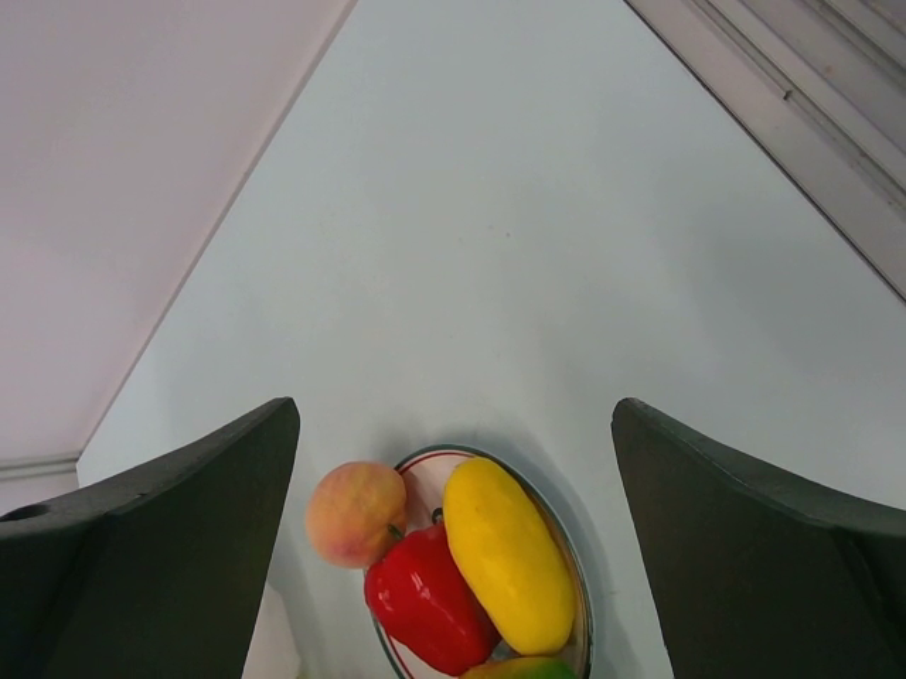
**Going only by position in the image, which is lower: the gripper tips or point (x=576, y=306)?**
The gripper tips are lower in the image.

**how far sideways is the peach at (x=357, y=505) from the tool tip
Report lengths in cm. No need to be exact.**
I'd say 7cm to the left.

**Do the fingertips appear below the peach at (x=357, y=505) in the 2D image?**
No.

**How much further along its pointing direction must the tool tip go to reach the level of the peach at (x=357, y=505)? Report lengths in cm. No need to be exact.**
It's 7cm.

